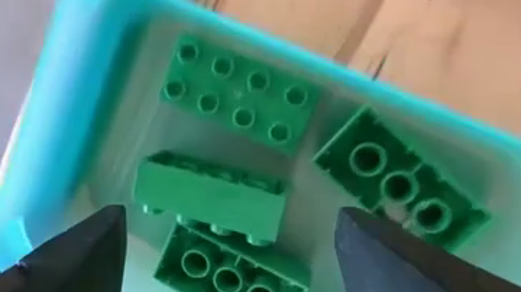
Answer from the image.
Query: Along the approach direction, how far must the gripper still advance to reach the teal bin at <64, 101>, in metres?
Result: Around 0.094m.
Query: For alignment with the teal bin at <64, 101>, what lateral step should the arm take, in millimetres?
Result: Left: 66mm.
